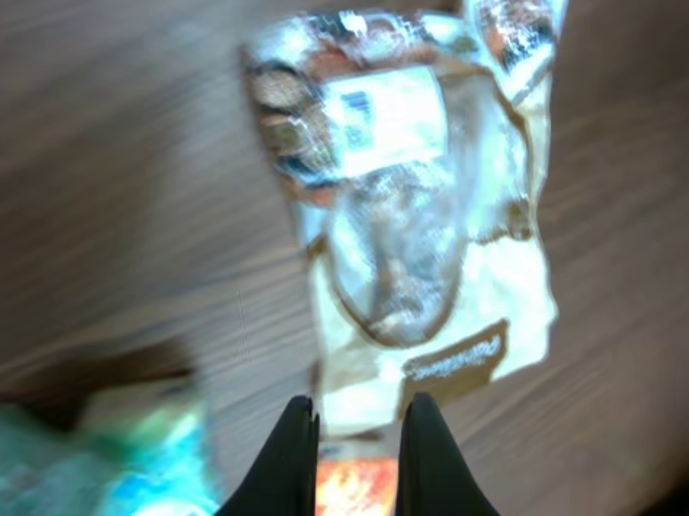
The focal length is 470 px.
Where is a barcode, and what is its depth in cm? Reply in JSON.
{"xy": [356, 103], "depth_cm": 19.6}
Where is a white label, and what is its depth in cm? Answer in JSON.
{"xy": [385, 111], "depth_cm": 20.1}
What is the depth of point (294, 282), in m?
0.244
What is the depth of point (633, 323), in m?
0.342
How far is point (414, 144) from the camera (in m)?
0.212
